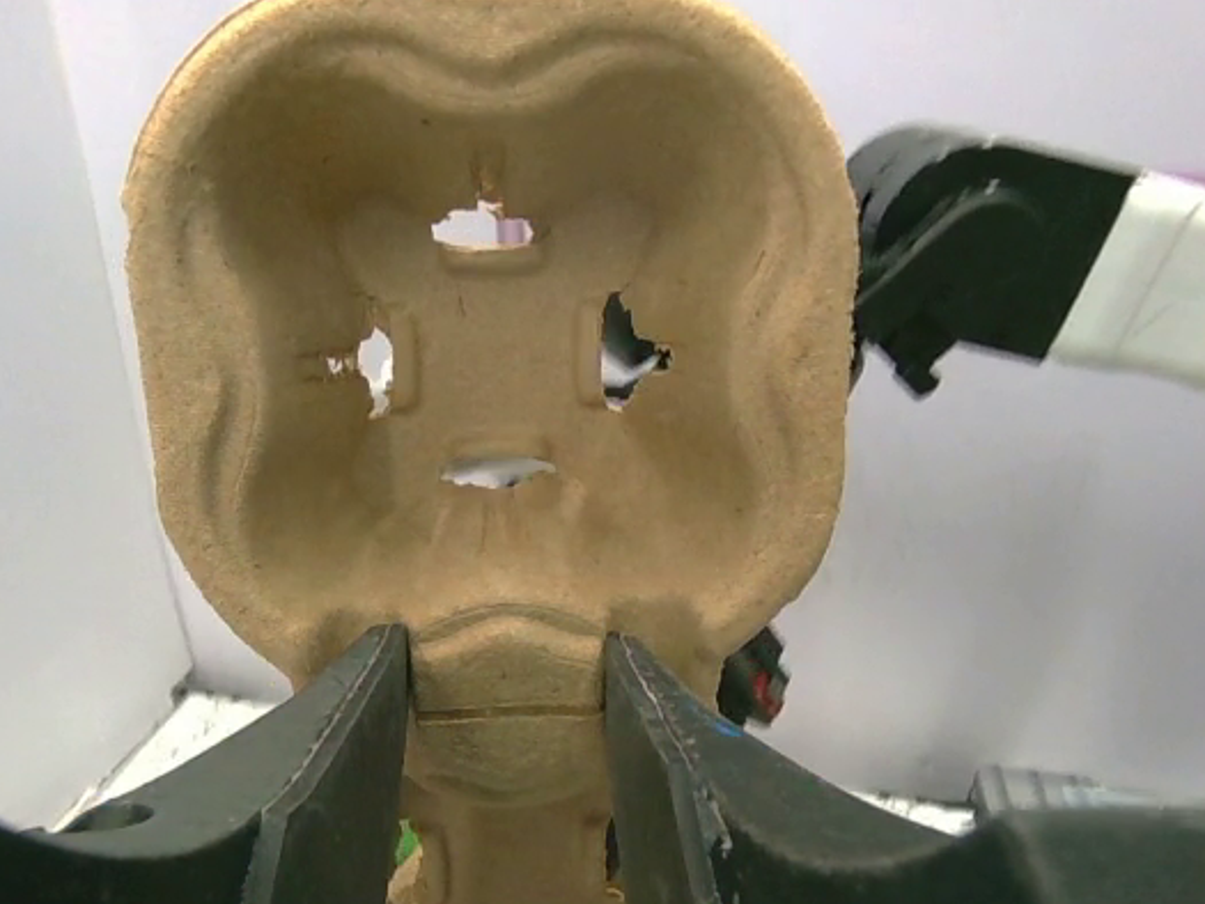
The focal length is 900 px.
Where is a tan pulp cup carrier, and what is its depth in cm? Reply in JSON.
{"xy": [627, 120], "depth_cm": 13.5}
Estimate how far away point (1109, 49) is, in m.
0.51
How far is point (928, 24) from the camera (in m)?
0.52
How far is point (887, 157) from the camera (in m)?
0.28
